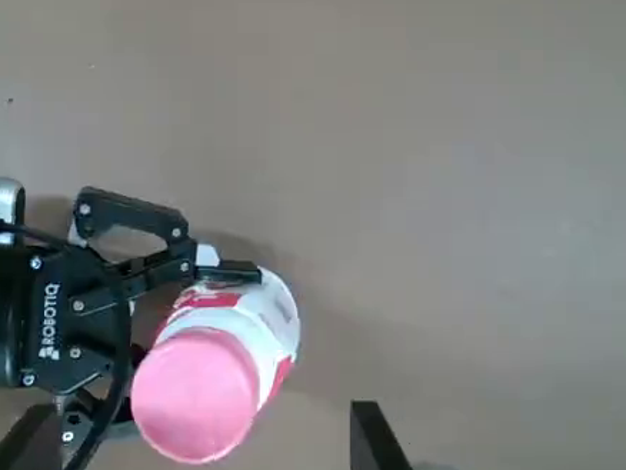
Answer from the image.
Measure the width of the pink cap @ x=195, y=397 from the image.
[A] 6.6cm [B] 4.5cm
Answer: B
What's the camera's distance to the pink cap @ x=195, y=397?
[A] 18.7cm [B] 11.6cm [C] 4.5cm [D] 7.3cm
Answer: A
